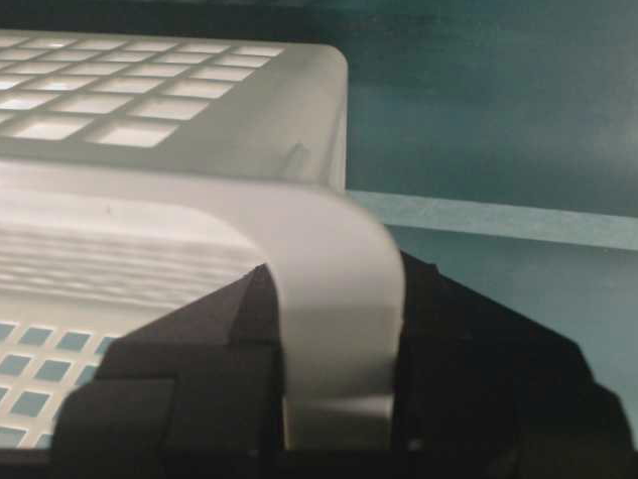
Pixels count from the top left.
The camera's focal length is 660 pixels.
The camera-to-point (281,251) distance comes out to 9.8 cm.
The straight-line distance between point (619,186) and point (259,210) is 14.5 cm.
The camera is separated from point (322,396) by 11.0 cm.
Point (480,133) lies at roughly 20.0 cm from the camera.
